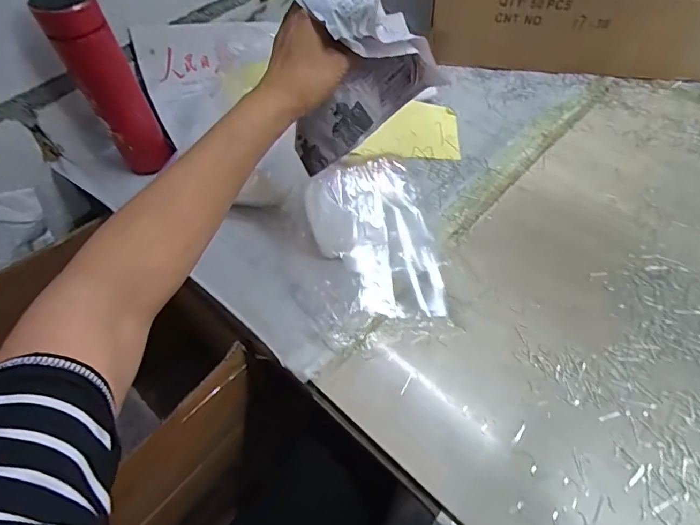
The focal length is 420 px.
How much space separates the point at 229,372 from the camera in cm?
50.5

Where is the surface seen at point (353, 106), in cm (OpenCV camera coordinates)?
(0.4, -15.1, 41.0)

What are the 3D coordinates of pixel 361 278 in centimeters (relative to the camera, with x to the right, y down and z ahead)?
(1.6, 1.9, 51.6)

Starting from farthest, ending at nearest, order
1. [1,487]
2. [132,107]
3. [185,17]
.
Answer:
1. [185,17]
2. [132,107]
3. [1,487]

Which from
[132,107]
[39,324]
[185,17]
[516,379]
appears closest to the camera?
[39,324]

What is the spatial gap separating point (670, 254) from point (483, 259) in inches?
9.58

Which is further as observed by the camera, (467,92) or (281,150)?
(467,92)

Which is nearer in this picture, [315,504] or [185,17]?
[315,504]

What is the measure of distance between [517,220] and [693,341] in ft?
0.80

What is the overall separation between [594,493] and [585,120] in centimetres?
57.5

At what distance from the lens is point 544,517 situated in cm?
37.2

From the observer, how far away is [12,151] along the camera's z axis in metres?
0.61

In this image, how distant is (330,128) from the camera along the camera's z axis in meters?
0.42

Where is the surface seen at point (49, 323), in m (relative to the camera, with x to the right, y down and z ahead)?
(-0.201, 0.041, 0.296)

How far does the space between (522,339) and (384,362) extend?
0.526 ft

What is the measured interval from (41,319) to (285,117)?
235 millimetres

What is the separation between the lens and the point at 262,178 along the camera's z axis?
57.3 cm

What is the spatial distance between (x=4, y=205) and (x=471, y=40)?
774 mm

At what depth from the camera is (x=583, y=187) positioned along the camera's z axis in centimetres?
59.6

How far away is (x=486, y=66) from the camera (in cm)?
79.0

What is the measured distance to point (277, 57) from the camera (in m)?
0.37

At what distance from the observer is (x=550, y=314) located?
1.593ft

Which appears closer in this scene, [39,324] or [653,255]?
[39,324]
